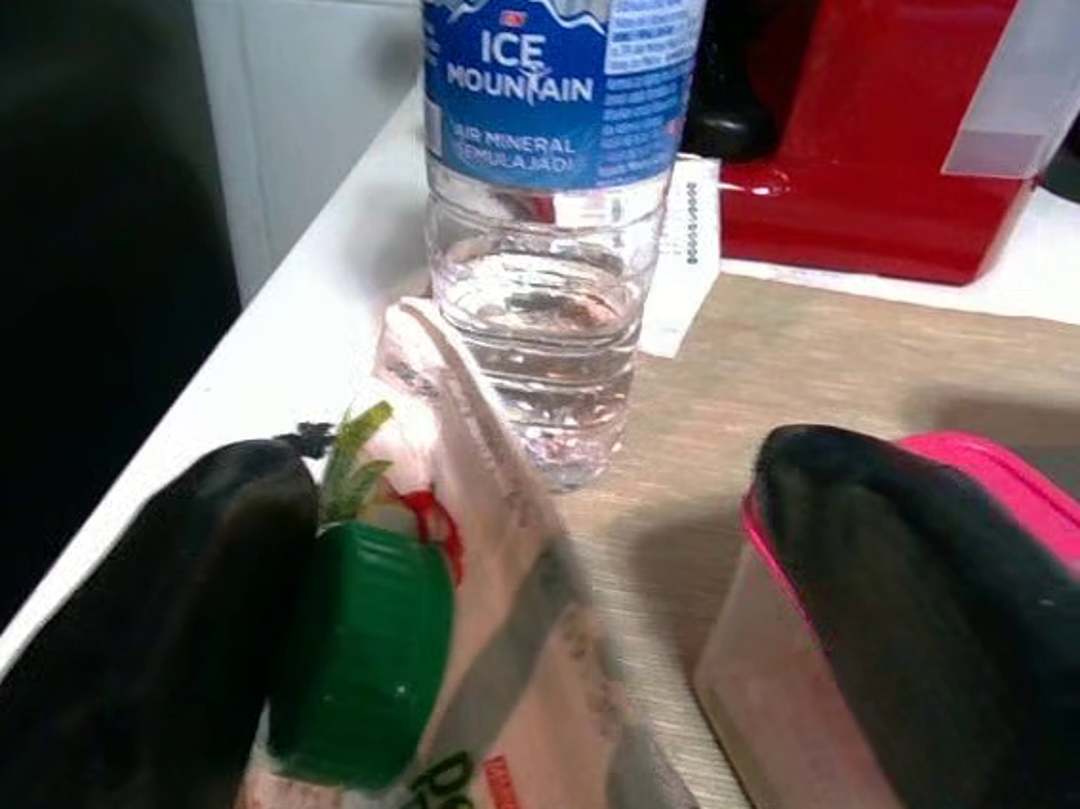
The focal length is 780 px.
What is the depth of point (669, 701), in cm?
18.3
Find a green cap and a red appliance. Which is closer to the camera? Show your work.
Green cap: at (349, 705), depth ≈ 8.2 cm
Red appliance: at (896, 67), depth ≈ 28.6 cm
Compare the depths: 8.2 < 28.6
Answer: green cap
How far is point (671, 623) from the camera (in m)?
0.20
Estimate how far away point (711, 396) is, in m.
0.27
